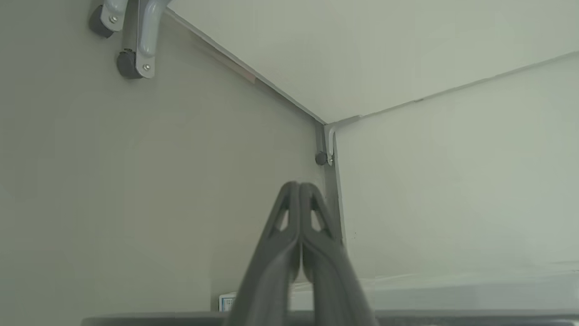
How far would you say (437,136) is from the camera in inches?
37.33

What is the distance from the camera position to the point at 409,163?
97.2 centimetres

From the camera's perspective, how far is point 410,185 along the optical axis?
0.95 meters

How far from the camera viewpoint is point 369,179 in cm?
102.1

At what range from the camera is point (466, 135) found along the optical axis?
2.969ft

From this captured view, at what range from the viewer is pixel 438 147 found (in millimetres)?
939

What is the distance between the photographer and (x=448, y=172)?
90.2 cm
